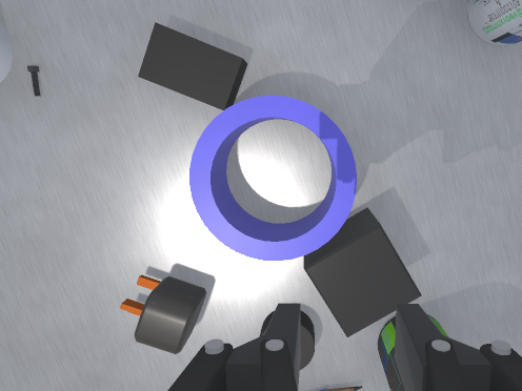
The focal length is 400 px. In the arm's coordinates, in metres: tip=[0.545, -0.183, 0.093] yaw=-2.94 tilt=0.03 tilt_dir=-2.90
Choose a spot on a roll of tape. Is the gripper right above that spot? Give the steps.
Roll of tape: pixel (245, 225)
Spot straight below the gripper: (328, 237)
Offset right in the image ≈ -0.054 m
Offset up in the image ≈ 0.003 m
Image right, in the arm's axes = (cos(yaw), sin(yaw)) = (cos(-2.94), sin(-2.94)) = (-0.980, -0.200)
Image up, in the arm's axes = (-sin(yaw), cos(yaw)) = (0.200, -0.980)
Move = offset right × image right + offset up × image up = -0.054 × (-0.980, -0.200) + 0.003 × (0.200, -0.980) = (0.054, 0.008) m
Goal = tip + move = (0.545, -0.183) + (0.054, 0.008) = (0.599, -0.175) m
Distance to move = √(0.054² + 0.008²) = 0.055 m
Lined up (within 0.02 m)? 0.055 ≥ 0.02, so no
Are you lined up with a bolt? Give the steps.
Bolt: pixel (35, 79)
Spot straight below the gripper: (328, 237)
Offset right in the image ≈ -0.196 m
Offset up in the image ≈ 0.097 m
Image right, in the arm's axes = (cos(yaw), sin(yaw)) = (cos(-2.94), sin(-2.94)) = (-0.980, -0.200)
Image up, in the arm's axes = (-sin(yaw), cos(yaw)) = (0.200, -0.980)
Move = offset right × image right + offset up × image up = -0.196 × (-0.980, -0.200) + 0.097 × (0.200, -0.980) = (0.211, -0.056) m
Goal = tip + move = (0.545, -0.183) + (0.211, -0.056) = (0.756, -0.239) m
Distance to move = √(0.211² + (-0.056)²) = 0.218 m
Lined up (within 0.02 m)? 0.218 ≥ 0.02, so no
